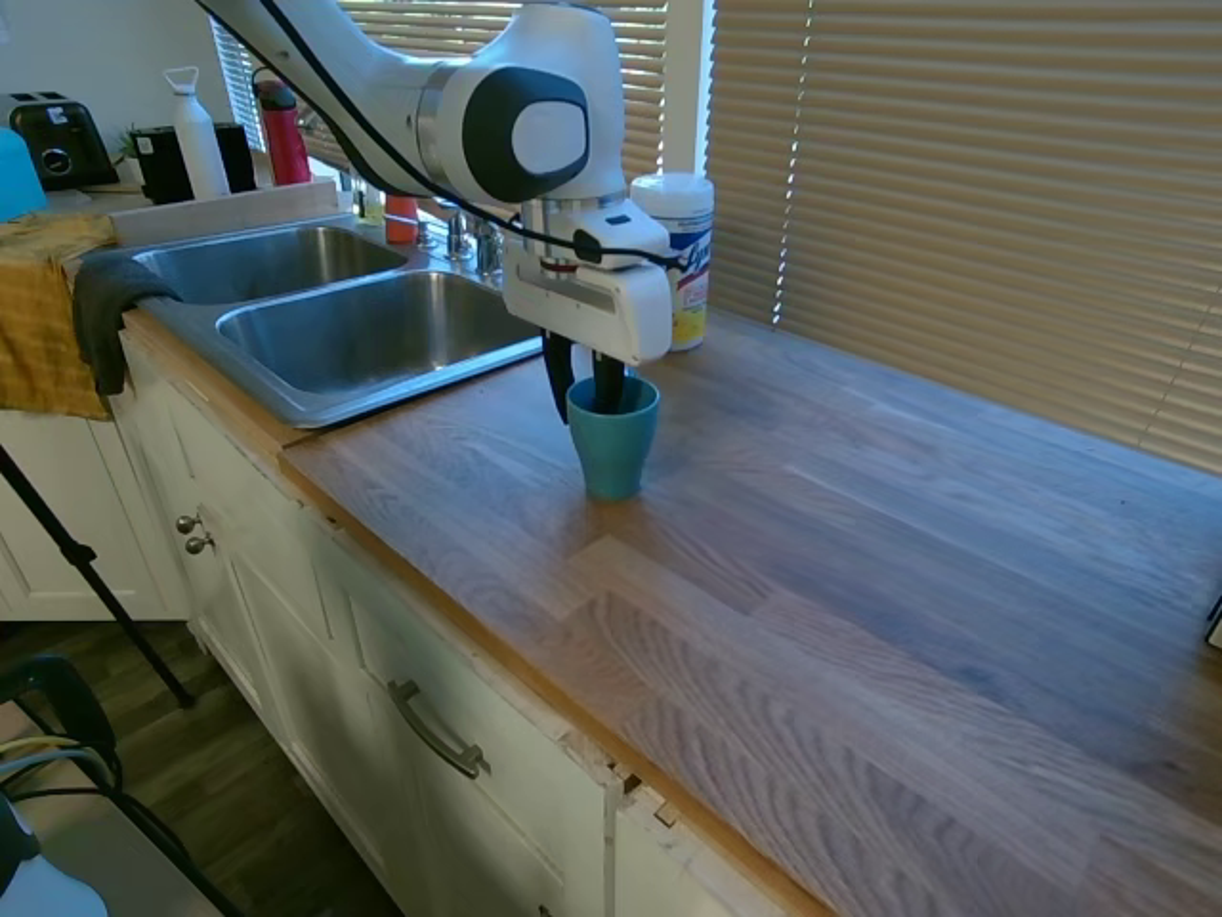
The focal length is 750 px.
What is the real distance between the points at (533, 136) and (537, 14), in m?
0.095
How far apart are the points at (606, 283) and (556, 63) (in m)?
0.154
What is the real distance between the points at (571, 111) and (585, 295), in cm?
15.1
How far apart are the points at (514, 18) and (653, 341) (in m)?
0.244
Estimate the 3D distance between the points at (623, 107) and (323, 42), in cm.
21.1
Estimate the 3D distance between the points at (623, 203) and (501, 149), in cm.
13.9
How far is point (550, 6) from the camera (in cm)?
51.1
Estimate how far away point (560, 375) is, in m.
0.703
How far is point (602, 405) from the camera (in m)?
0.663
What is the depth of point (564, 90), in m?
0.496
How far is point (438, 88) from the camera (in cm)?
48.3
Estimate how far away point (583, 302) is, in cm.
62.1
